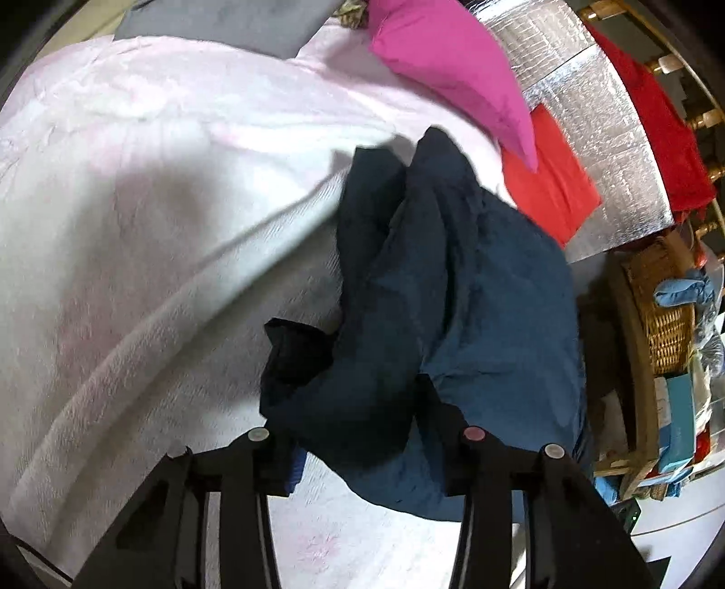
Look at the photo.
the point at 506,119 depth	12.4 in.
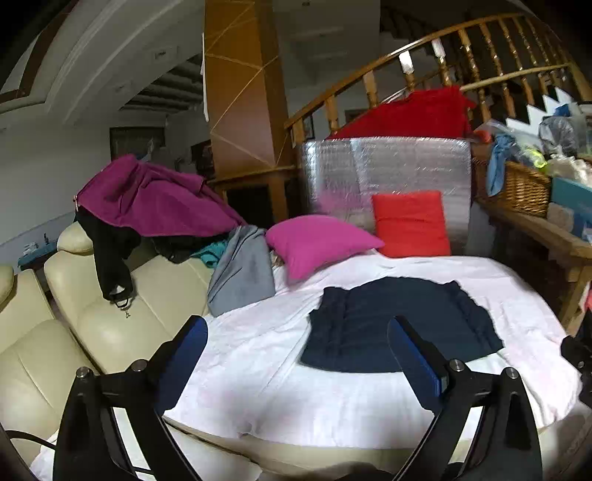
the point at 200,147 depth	162.4 in.
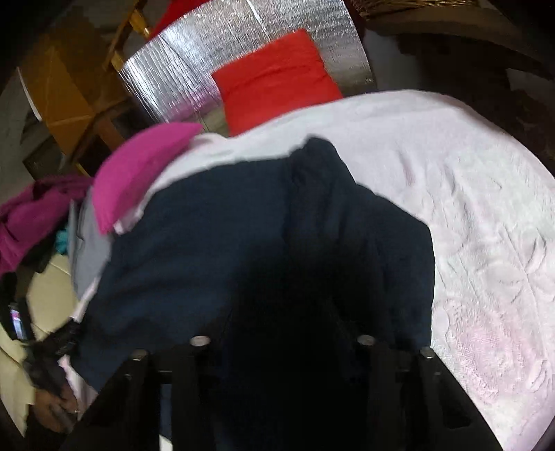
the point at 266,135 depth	18.1 in.
